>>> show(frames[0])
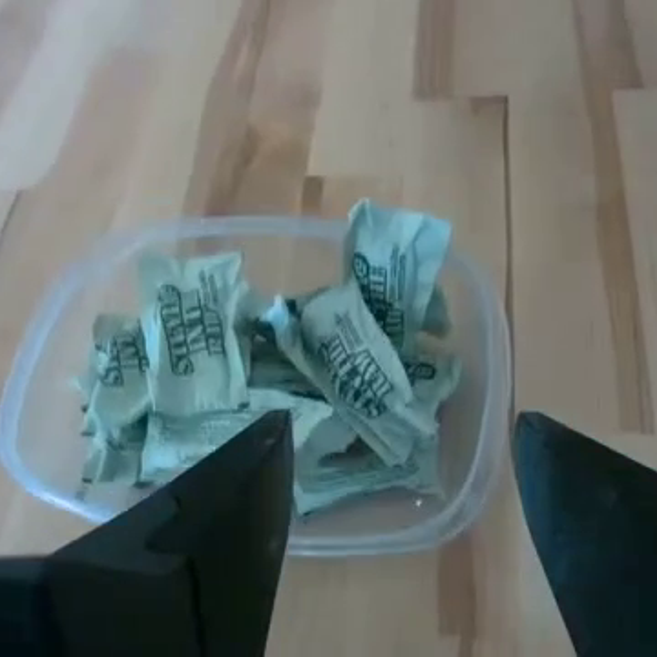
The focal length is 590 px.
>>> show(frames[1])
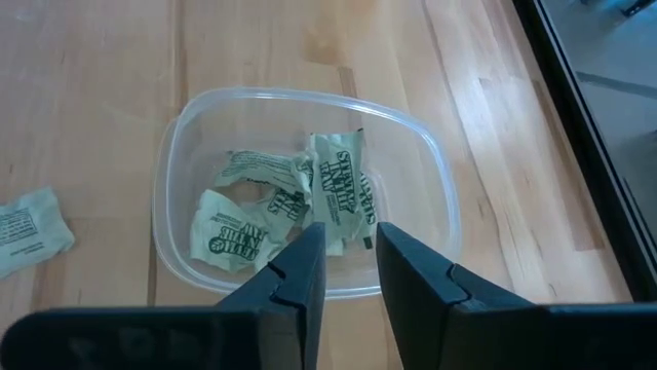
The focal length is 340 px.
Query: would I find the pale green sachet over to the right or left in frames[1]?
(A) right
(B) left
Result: B
